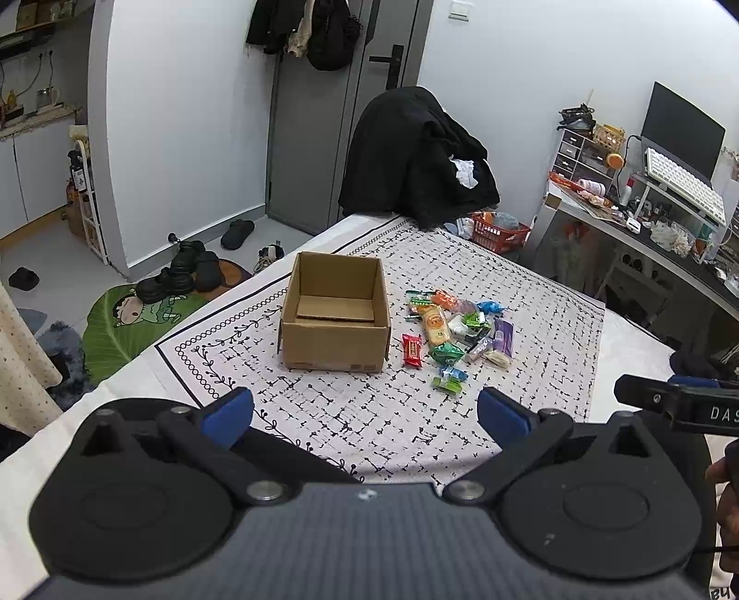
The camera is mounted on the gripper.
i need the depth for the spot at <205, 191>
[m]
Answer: 1.466
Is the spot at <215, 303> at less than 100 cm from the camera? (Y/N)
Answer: Y
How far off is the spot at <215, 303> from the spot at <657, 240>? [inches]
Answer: 44.4
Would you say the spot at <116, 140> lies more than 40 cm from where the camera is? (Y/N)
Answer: Y
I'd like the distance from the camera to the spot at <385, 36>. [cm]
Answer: 111.0
